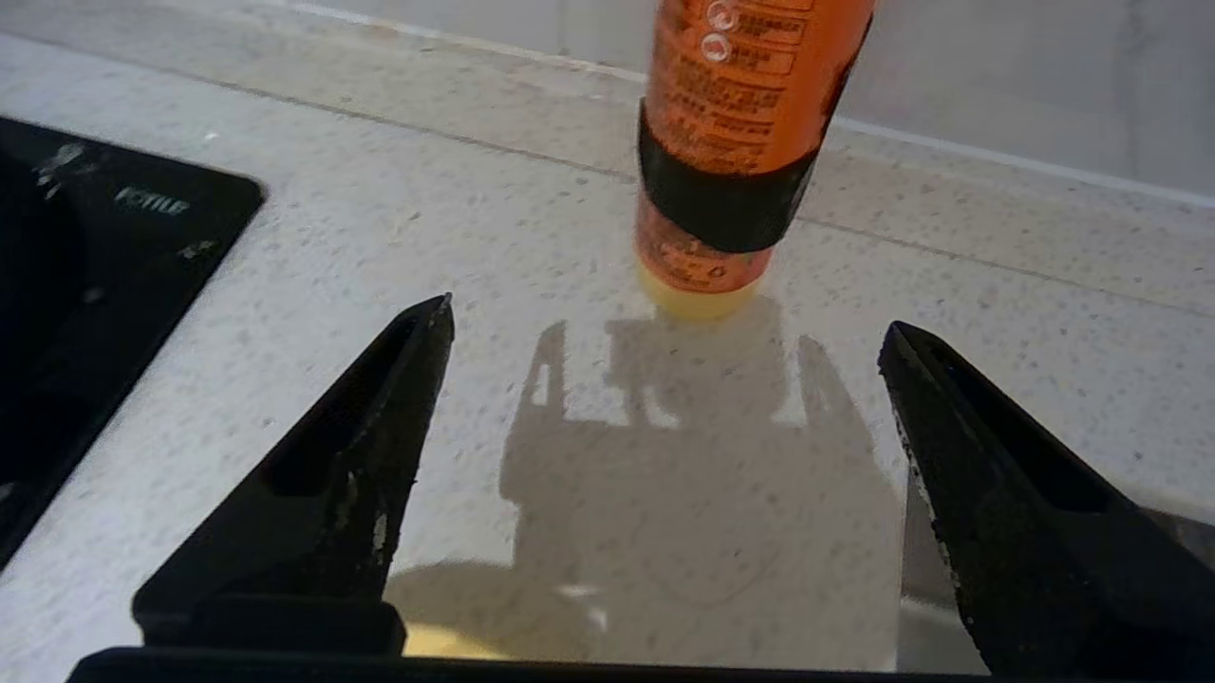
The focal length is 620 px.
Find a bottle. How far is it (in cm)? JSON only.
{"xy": [753, 55], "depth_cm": 14.2}
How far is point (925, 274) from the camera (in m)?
0.252
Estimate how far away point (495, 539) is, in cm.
20.2
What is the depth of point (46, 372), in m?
0.227
